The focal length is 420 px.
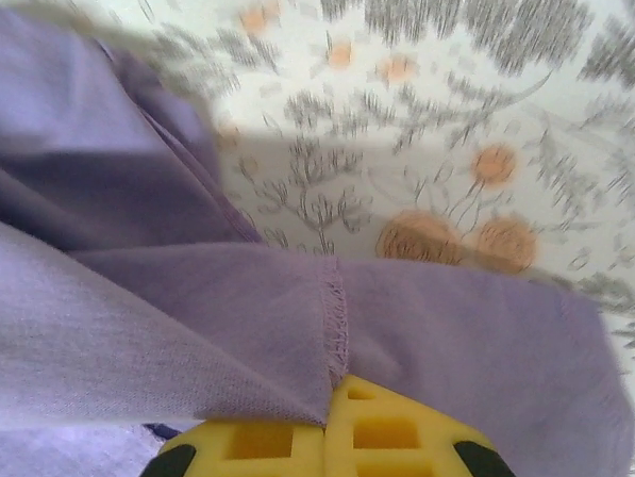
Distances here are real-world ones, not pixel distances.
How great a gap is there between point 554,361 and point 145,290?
0.170m

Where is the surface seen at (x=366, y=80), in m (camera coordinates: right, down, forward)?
(0.024, -0.078, 0.204)

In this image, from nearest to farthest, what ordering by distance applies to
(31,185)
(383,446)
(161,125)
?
(383,446)
(31,185)
(161,125)

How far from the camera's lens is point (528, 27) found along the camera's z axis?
205mm

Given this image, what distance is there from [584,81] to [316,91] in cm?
13.2

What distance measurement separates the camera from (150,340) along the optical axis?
0.277 ft

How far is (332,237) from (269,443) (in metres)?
0.130

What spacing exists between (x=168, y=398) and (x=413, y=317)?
0.367 ft

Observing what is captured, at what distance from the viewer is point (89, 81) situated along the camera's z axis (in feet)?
0.589

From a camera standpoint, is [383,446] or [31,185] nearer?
[383,446]

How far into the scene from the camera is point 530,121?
200mm

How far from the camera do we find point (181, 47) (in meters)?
0.208

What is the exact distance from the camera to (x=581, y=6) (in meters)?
0.205

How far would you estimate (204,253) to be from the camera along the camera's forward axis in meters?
0.148

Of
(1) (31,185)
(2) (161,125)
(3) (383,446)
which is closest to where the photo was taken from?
(3) (383,446)

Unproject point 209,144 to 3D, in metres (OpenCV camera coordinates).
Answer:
(-0.052, -0.045, 0.200)

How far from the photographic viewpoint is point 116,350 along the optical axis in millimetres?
84

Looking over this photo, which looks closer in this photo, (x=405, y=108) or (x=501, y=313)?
(x=501, y=313)

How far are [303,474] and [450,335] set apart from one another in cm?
12.7

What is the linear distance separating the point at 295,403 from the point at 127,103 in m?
0.157

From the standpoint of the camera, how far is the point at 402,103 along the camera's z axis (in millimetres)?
202

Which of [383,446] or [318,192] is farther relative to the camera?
[318,192]

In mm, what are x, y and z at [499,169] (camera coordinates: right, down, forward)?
(87, -33, 197)
